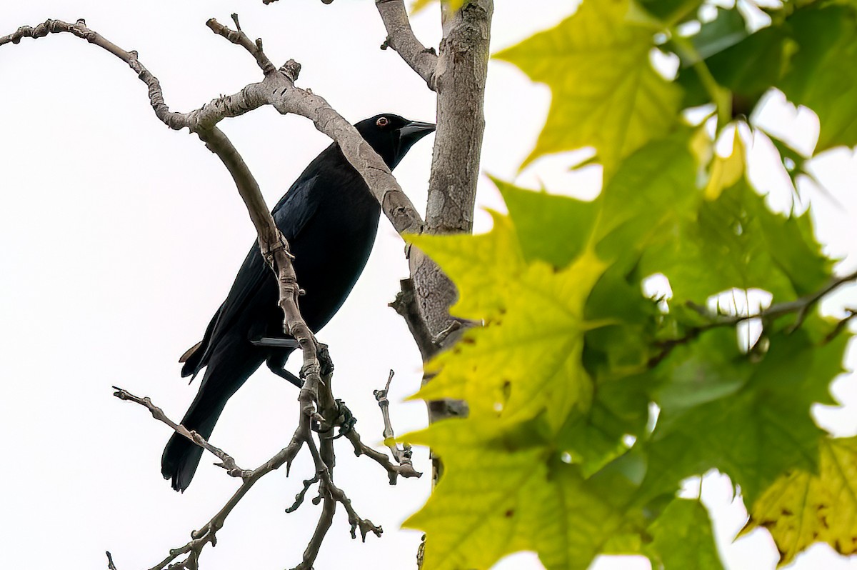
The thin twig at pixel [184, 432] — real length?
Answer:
11.0 cm
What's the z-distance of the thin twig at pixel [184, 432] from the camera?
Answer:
90.7 cm
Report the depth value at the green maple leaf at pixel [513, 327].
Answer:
57.5 cm
